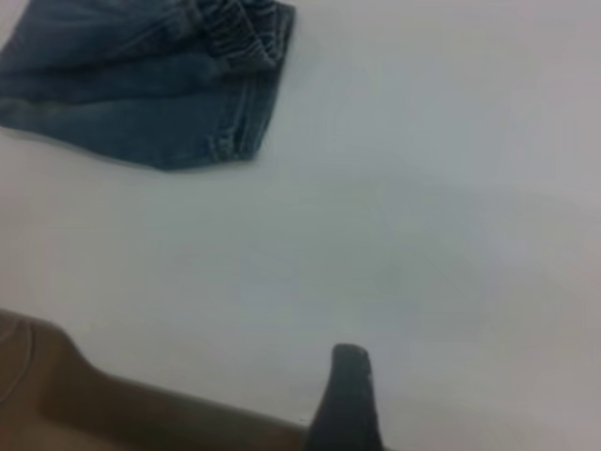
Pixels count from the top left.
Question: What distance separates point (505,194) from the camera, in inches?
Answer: around 19.2in

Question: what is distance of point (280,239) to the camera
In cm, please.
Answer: around 47.5cm

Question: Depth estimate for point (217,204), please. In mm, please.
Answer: around 493mm

